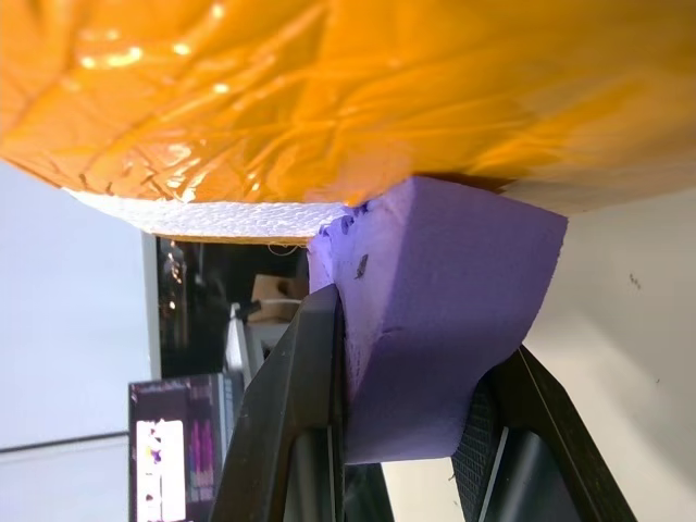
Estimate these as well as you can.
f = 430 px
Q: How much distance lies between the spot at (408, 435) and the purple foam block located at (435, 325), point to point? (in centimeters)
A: 2.3 centimeters.
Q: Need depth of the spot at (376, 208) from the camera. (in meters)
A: 0.068 meters.
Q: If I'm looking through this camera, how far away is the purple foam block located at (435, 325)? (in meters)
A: 0.062 meters.
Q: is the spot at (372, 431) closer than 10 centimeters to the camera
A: Yep.
